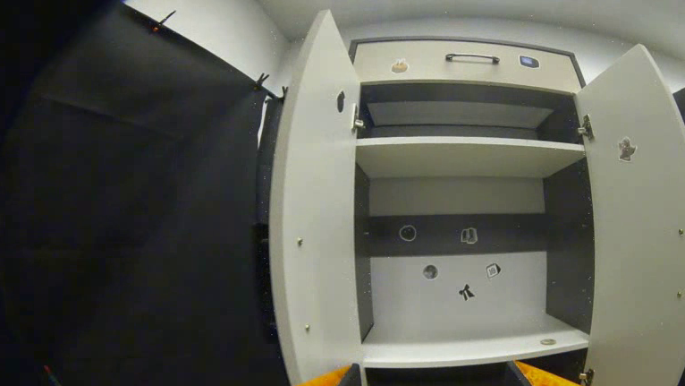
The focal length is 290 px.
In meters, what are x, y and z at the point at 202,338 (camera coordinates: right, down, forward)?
(-0.505, 0.480, 0.735)

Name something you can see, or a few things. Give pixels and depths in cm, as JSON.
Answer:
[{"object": "cabinet", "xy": [471, 156], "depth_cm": 51.8}]

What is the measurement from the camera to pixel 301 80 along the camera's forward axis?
266 mm

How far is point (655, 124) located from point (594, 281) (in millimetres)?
350

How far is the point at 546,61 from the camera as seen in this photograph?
0.433 meters

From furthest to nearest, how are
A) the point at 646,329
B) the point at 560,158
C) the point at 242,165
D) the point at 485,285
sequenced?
the point at 242,165, the point at 485,285, the point at 560,158, the point at 646,329

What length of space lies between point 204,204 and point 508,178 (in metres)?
0.930

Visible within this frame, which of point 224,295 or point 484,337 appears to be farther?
point 224,295

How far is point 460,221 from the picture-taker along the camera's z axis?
0.649m

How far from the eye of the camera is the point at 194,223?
0.838 metres

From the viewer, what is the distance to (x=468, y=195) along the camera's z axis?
657mm

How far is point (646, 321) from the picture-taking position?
0.577 feet

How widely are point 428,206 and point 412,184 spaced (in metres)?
0.077

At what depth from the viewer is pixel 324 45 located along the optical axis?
307 millimetres

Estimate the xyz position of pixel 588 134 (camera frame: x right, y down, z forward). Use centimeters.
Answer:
(44.4, -15.5, 37.9)

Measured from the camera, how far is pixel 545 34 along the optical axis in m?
1.307

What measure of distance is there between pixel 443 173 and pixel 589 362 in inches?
23.28

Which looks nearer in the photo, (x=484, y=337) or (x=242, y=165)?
(x=484, y=337)
